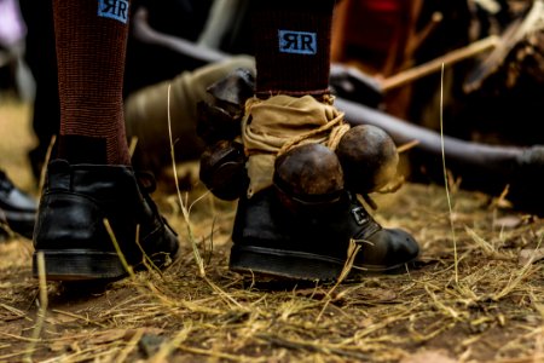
1. Give me the depth of the cluster of bells located at (294, 166). Answer in a sentence.
It's 1.26 m away.
2. How far from the camera would you say the spot at (370, 136) is? Tell me briefly.
1.30 m, roughly.
3. The beige cloth ankle wrap located at (285, 132) or the spot at (416, 156): which one is farther away from the camera? Tell me briefly.
The spot at (416, 156), I'd say.
4. depth of the black leather boot located at (314, 241)
Tell me briefly.
Somewhere near 1.30 m.
5. What's the length of the vector from the shoe sole located at (296, 264) to the round metal bell located at (308, 178)? Tell me briefly.
Around 0.12 m, point to point.
6. depth from camera for the shoe sole located at (296, 264)
Tell me briefly.
Approximately 1.29 m.
7. the depth at the round metal bell located at (308, 178)? Tell me briefly.
Depth: 1.25 m.
8. Please determine how far apart the black leather boot located at (314, 241) and the cluster of bells located at (294, 166) are. Answer in a sentence.
That's roughly 0.11 m.
